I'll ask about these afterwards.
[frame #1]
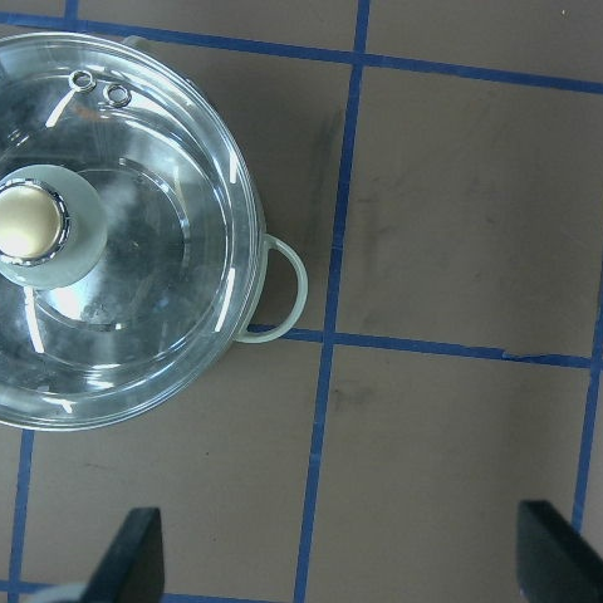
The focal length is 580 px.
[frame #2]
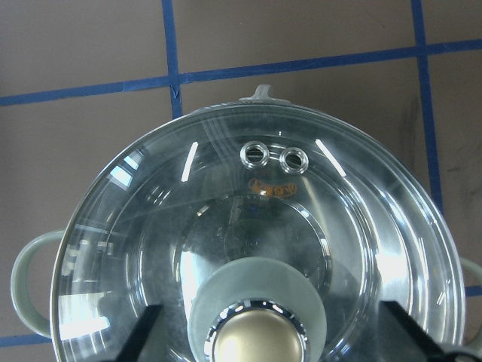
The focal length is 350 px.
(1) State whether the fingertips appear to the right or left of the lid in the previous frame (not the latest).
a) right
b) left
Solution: a
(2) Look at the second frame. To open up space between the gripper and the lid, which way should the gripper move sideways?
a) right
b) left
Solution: b
